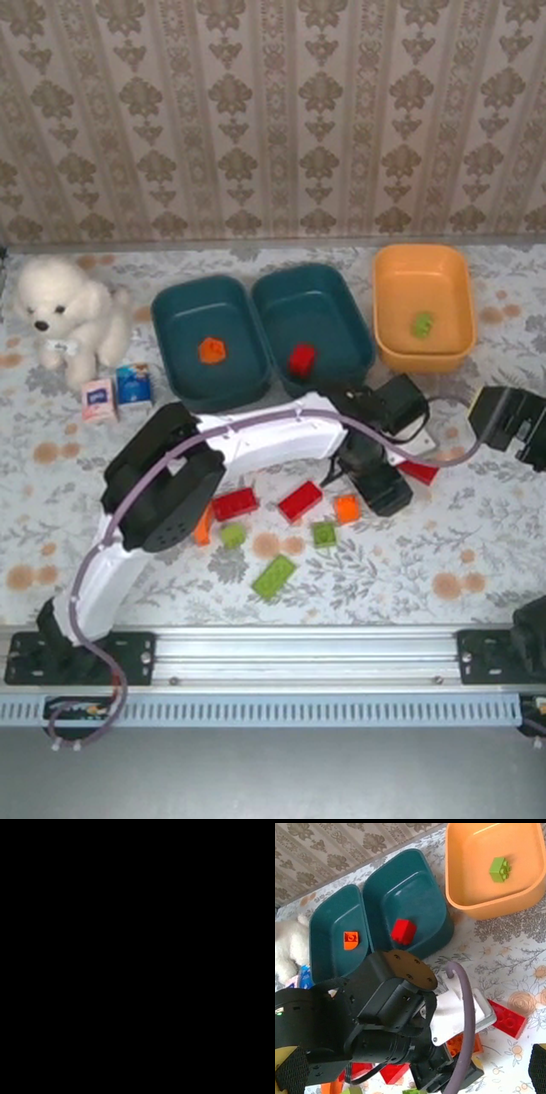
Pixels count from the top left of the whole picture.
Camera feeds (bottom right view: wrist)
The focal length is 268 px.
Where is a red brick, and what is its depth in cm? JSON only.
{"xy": [403, 931], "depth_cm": 52.3}
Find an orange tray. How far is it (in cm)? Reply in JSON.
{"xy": [495, 910], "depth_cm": 43.0}
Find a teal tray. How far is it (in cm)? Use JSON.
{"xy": [413, 888], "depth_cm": 60.3}
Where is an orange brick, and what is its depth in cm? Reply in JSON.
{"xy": [351, 940], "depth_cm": 61.9}
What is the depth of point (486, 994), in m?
0.424
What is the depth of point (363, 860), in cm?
78.8
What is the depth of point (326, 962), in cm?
63.2
